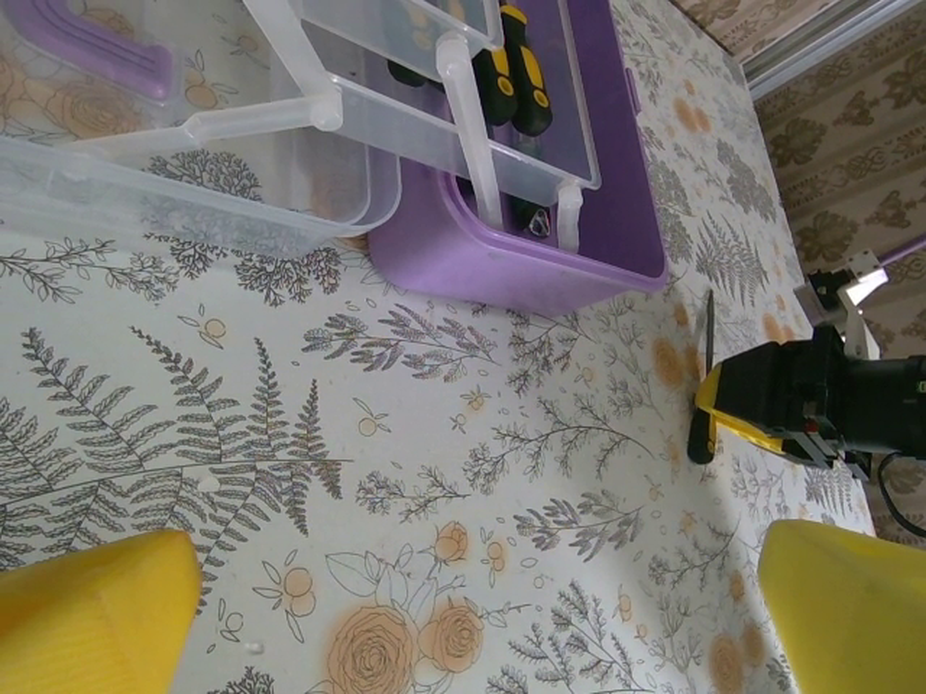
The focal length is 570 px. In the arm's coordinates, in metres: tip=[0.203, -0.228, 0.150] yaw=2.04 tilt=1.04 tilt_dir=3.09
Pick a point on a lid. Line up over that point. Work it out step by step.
Lid: pixel (219, 159)
Where the gripper would land: (216, 569)
Error right in the image ≈ -0.025 m
Error up in the image ≈ 0.158 m
Image right, in the arm's axes = (cos(yaw), sin(yaw)) = (cos(2.04), sin(2.04)) = (-0.452, 0.892)
Image up, in the arm's axes = (-sin(yaw), cos(yaw)) = (-0.892, -0.452)
Move = error right × image right + error up × image up = -0.025 × (-0.452, 0.892) + 0.158 × (-0.892, -0.452) = (-0.130, -0.094) m
Goal = tip + move = (0.203, -0.228) + (-0.130, -0.094) = (0.073, -0.322) m
Distance to move = √((-0.130)² + (-0.094)²) = 0.160 m
Already lined up (within 0.02 m)? 0.160 ≥ 0.02, so no
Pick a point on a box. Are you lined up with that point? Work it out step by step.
Box: pixel (551, 260)
Where the gripper would land: (216, 569)
Error right in the image ≈ 0.097 m
Error up in the image ≈ 0.122 m
Image right, in the arm's axes = (cos(yaw), sin(yaw)) = (cos(2.04), sin(2.04)) = (-0.452, 0.892)
Image up, in the arm's axes = (-sin(yaw), cos(yaw)) = (-0.892, -0.452)
Move = error right × image right + error up × image up = 0.097 × (-0.452, 0.892) + 0.122 × (-0.892, -0.452) = (-0.153, 0.031) m
Goal = tip + move = (0.203, -0.228) + (-0.153, 0.031) = (0.050, -0.197) m
Distance to move = √((-0.153)² + 0.031²) = 0.156 m
Lined up (within 0.02 m)? 0.156 ≥ 0.02, so no
